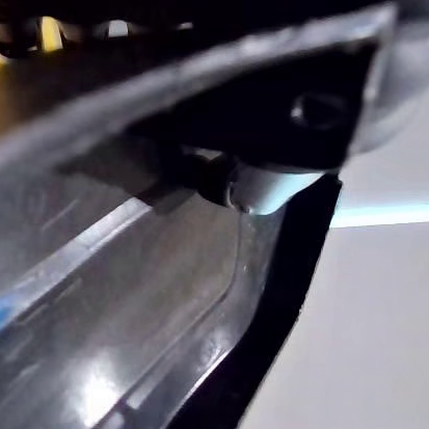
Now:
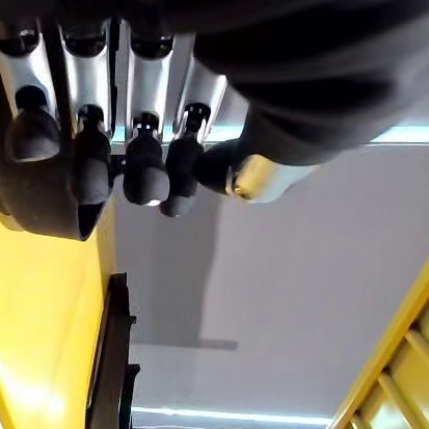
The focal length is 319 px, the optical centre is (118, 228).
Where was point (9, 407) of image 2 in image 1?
out of view
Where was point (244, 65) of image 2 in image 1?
on the gripper
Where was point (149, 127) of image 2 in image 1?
moved
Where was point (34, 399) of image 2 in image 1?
out of view
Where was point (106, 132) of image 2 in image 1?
moved
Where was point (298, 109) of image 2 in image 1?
on the gripper
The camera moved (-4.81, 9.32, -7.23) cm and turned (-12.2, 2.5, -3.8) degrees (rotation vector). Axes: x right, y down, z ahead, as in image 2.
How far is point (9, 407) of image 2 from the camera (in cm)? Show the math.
Match in image 1: out of view, so can't triangulate
Depth ~ 19.6 cm
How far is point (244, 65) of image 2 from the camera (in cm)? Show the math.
Match in image 1: it moves with the camera, so can't triangulate
Depth ~ 5.6 cm
